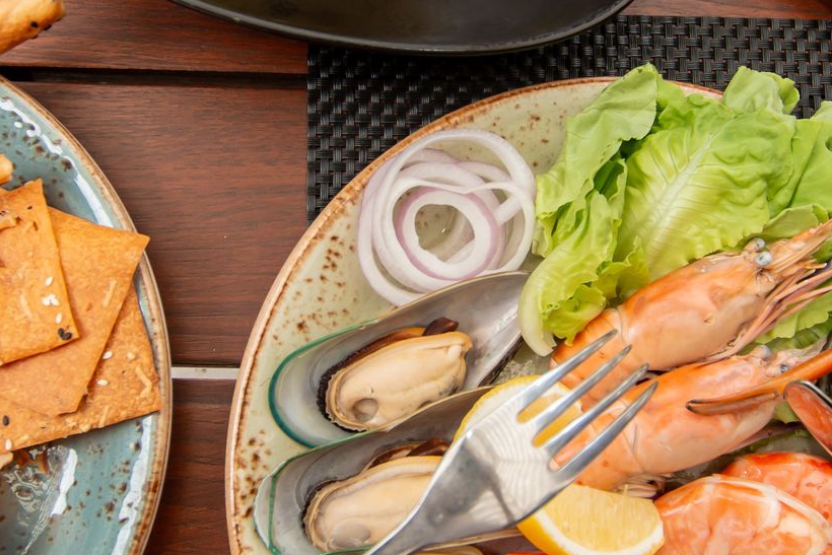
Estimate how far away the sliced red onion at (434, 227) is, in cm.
51.5
